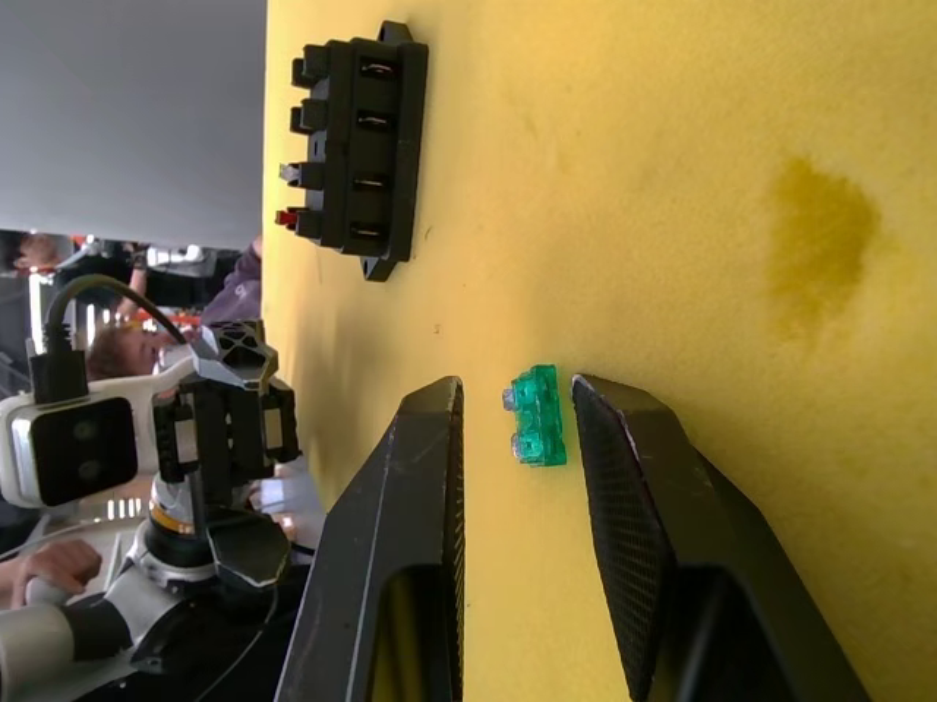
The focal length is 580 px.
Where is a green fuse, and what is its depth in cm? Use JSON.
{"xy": [538, 417], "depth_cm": 10.8}
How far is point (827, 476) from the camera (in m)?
0.06
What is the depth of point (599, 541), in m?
0.10
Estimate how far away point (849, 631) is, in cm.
6.2
